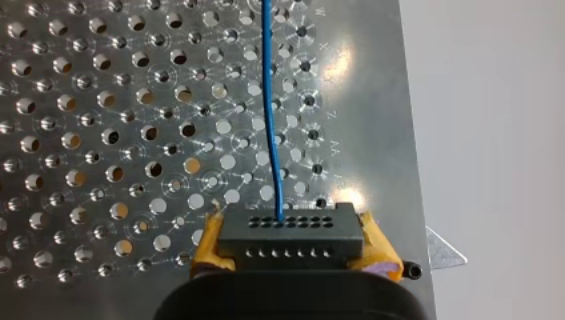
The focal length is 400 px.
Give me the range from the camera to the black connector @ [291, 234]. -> Roughly 108 millimeters
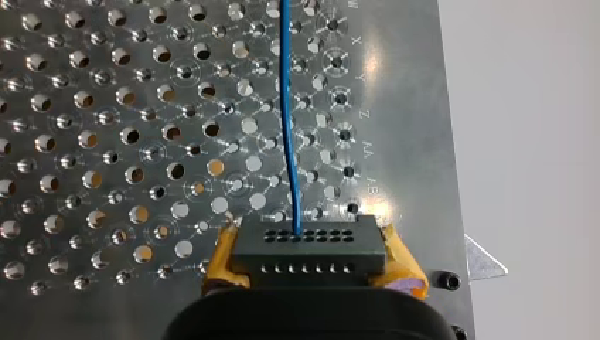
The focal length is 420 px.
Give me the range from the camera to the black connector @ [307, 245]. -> Roughly 116 millimeters
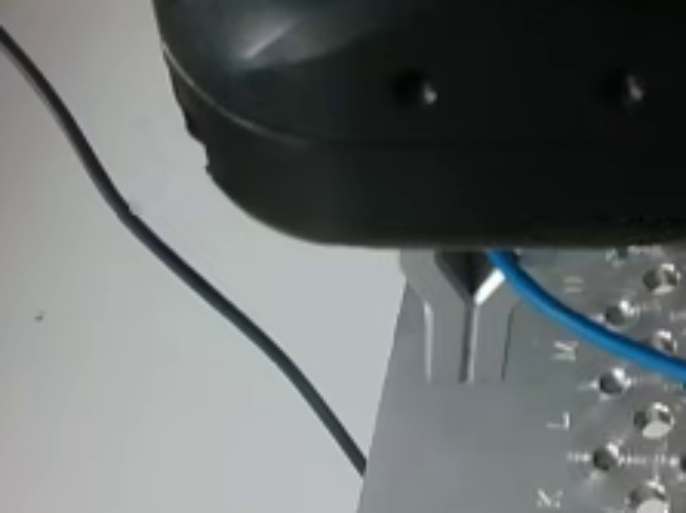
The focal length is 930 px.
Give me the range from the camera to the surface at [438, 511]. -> Roughly 225 millimeters
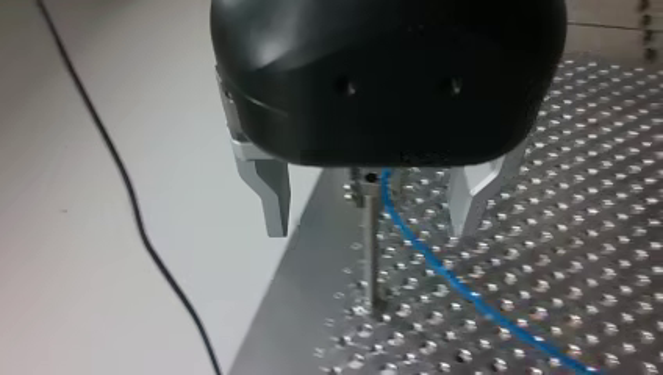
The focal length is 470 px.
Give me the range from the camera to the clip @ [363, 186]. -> Roughly 215 millimeters
